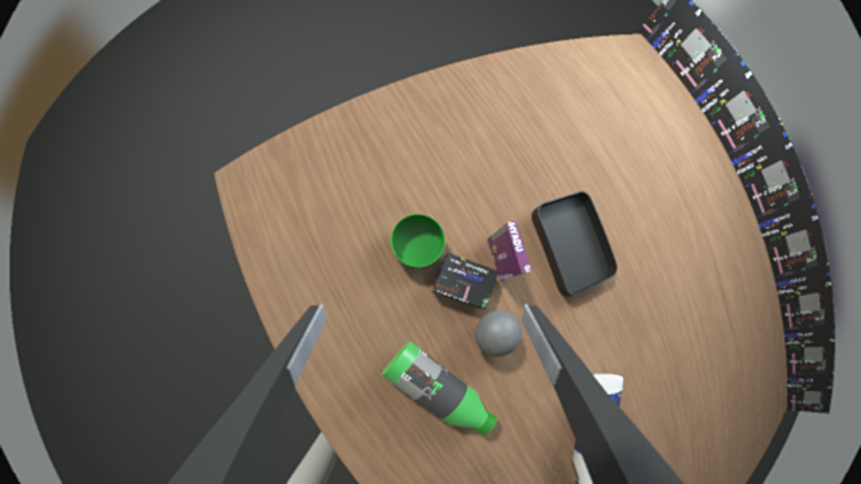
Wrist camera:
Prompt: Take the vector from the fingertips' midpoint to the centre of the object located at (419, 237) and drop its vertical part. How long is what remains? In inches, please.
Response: 3.2

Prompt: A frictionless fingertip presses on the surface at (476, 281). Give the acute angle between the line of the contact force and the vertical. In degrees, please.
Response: 0

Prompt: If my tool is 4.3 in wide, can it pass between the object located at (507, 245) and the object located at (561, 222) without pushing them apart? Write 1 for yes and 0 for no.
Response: 0

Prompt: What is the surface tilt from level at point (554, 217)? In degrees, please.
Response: 0

